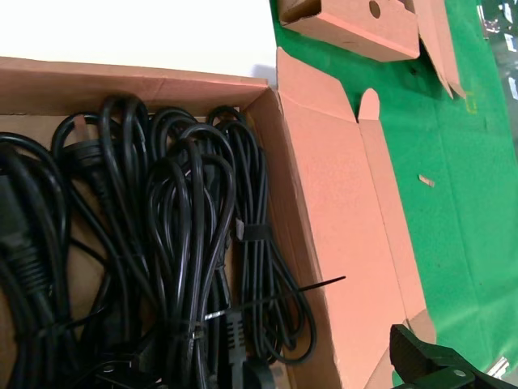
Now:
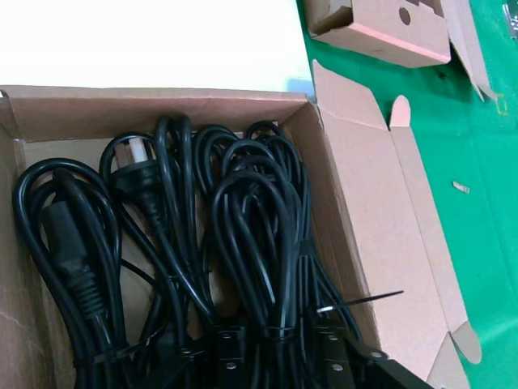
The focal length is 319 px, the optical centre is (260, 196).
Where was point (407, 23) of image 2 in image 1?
[377, 16]
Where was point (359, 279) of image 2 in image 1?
[313, 265]
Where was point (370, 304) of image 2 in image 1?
[322, 289]
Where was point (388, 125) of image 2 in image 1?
[357, 117]
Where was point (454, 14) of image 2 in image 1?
[428, 12]
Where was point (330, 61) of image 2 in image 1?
[300, 50]
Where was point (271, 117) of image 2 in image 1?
[233, 101]
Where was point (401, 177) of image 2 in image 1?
[366, 168]
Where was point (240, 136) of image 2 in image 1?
[202, 120]
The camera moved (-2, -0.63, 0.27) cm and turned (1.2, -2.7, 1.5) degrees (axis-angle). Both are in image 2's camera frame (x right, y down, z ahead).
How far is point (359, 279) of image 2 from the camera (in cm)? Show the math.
Same point in image 1: (313, 265)
Lens distortion: small
With the camera's turn undone = (313, 265) rotated by (-1.2, 2.7, -1.5) degrees = (331, 271)
Parallax in x = 331 − 359 = -28 px
Pixels from centre = 331 − 260 = 71 px
Depth = (focal length × move right − pixels from centre × move ahead) / parallax = (319 × (-2) − 71 × 0.27) / (-28) = (-638 − 19.17) / (-28) = -657.17 / (-28) = 23.5 cm
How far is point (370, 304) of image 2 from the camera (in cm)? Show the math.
Same point in image 1: (322, 289)
Lens distortion: small
With the camera's turn undone = (322, 289) rotated by (-1.2, 2.7, -1.5) degrees = (341, 295)
Parallax in x = 341 − 370 = -29 px
Pixels from centre = 341 − 260 = 81 px
Depth = (focal length × move right − pixels from centre × move ahead) / parallax = (319 × (-2) − 81 × 0.27) / (-29) = (-638 − 21.87) / (-29) = -659.87 / (-29) = 22.8 cm
